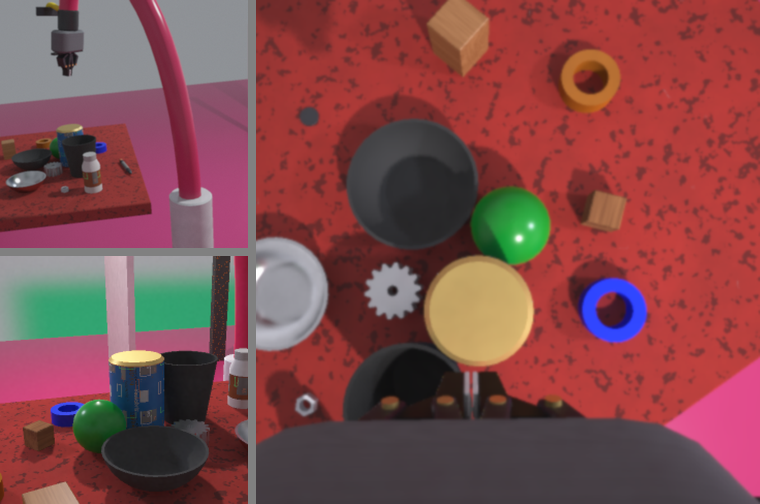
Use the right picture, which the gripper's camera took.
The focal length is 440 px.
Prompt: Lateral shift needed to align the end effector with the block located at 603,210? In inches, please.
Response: 4.5 in right

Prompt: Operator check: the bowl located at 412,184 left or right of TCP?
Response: Left

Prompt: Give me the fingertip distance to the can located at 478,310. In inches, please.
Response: 5.8 in

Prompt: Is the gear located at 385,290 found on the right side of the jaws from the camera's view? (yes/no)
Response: No

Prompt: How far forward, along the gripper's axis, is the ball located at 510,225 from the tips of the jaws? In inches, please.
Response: 7.8 in

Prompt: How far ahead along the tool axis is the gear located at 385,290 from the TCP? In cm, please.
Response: 23.7 cm

